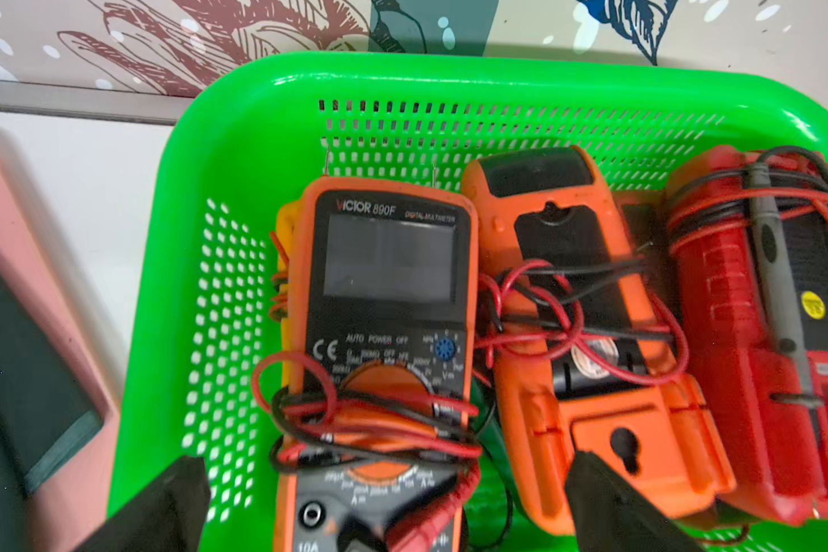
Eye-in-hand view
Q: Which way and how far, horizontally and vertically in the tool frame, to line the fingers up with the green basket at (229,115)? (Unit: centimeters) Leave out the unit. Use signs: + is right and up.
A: (-7.4, 6.1)
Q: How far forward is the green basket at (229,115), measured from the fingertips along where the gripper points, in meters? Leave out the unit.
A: 0.124
